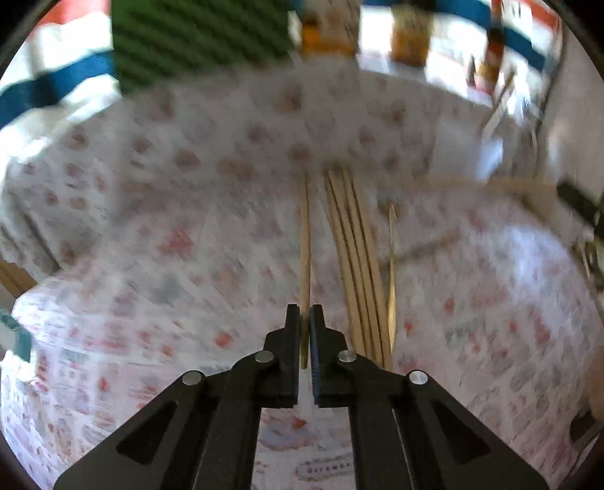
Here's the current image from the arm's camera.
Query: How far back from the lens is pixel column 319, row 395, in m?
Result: Around 0.065 meters
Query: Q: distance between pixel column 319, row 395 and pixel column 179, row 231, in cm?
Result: Around 20.9 centimeters
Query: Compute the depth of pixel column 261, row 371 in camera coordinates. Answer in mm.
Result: Around 73 millimeters
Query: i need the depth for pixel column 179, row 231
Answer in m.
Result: Around 0.214 meters
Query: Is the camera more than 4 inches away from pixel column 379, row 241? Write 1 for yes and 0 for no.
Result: 1
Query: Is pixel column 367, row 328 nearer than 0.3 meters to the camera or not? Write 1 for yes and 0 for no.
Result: 1
